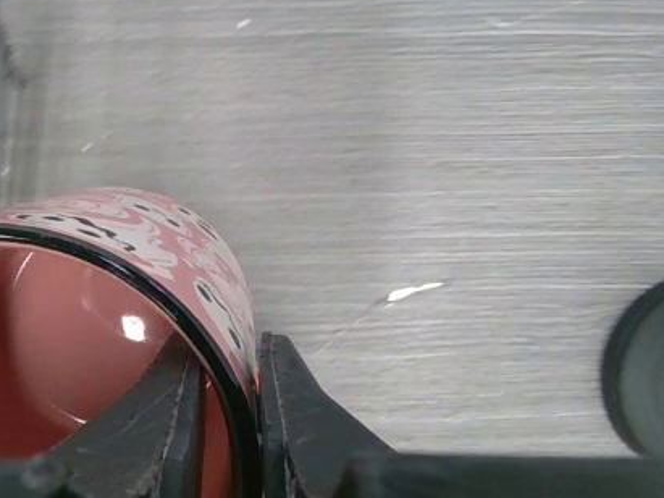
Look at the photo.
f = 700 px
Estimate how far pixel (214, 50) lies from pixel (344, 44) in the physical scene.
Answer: roughly 6.8 centimetres
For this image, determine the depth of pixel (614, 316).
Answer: roughly 39.3 centimetres
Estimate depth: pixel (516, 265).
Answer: roughly 38.5 centimetres
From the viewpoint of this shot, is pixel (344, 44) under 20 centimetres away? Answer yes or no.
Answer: no
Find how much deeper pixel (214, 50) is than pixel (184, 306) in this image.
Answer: roughly 25.2 centimetres
